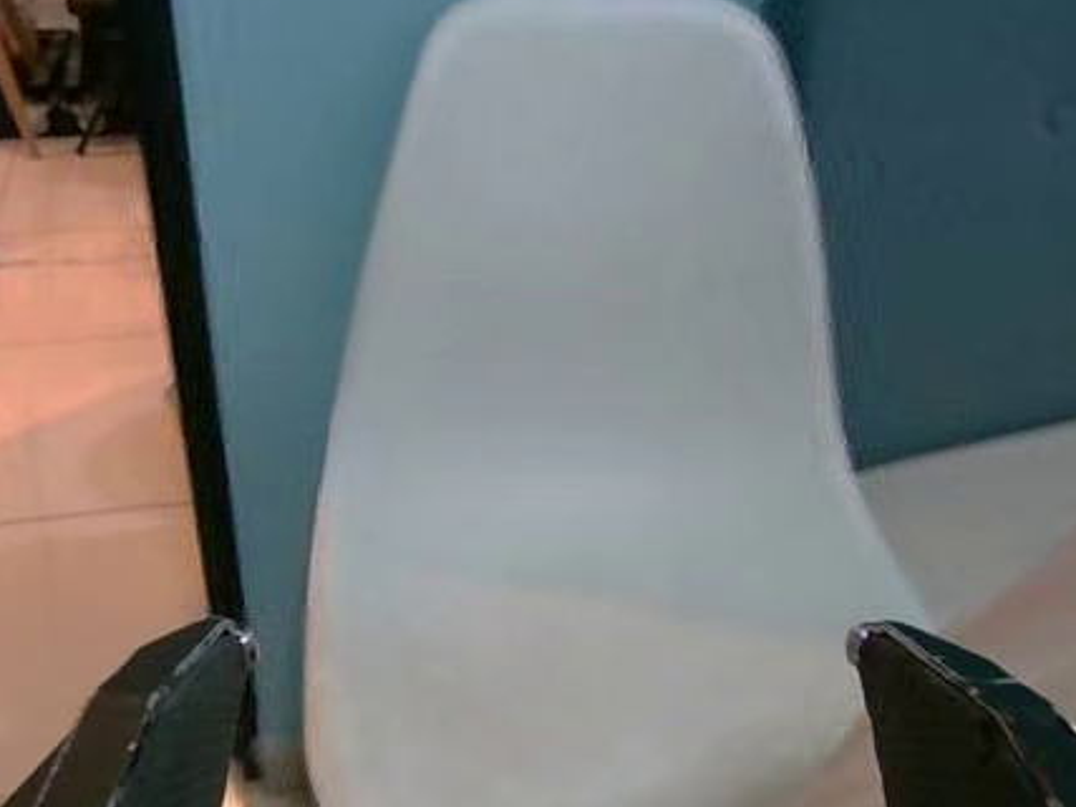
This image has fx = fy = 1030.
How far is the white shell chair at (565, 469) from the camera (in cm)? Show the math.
True span ~ 38.4 cm
Endpoints: (325, 463), (852, 477)
Span in the image = sqrt((852 - 325)**2 + (477 - 463)**2) = 527 px
Depth = focal length * true span / span in the image = 1030 * 38.4 / 527 = 75.1 cm
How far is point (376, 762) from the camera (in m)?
0.60
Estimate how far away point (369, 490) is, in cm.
74.4
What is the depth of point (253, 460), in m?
0.84
